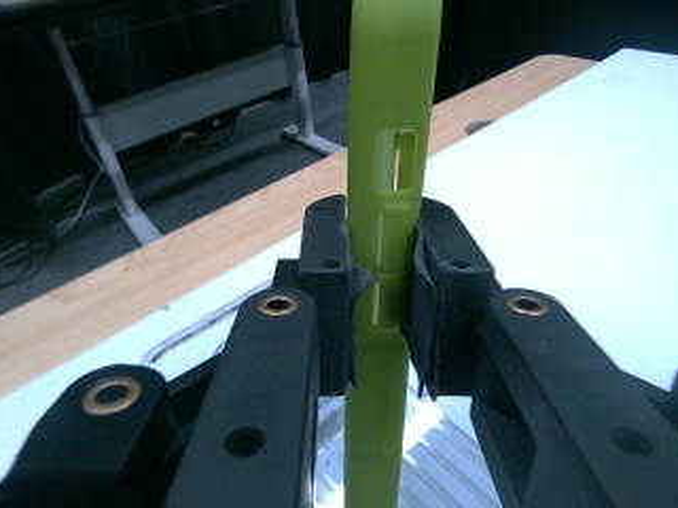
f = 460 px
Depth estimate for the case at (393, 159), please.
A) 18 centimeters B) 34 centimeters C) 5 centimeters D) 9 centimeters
D)

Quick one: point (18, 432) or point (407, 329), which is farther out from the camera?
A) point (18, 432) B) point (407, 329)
A)

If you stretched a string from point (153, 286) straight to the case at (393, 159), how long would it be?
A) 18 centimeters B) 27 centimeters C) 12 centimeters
B)

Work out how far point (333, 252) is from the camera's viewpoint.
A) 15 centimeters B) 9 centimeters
B)

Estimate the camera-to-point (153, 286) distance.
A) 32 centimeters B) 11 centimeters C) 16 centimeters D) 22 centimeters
A)

